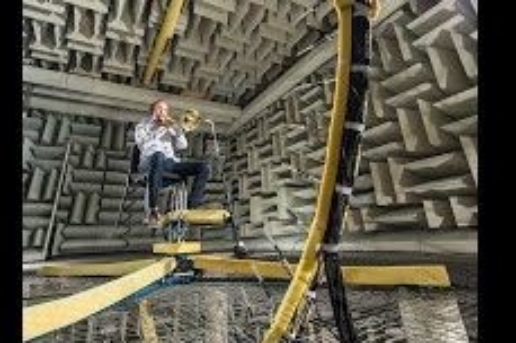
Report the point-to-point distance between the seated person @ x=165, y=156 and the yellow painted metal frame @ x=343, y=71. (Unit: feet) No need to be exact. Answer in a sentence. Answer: I get 9 ft.
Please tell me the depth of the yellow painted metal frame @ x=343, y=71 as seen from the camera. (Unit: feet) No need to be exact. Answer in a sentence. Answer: I'd say 7 ft.
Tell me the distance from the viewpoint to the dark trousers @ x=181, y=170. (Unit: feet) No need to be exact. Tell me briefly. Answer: 16 ft, roughly.
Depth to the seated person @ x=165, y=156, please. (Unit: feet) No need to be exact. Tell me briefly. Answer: Estimated at 15 ft.
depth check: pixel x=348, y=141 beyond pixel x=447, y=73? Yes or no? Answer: no
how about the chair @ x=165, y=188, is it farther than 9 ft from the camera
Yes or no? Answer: yes
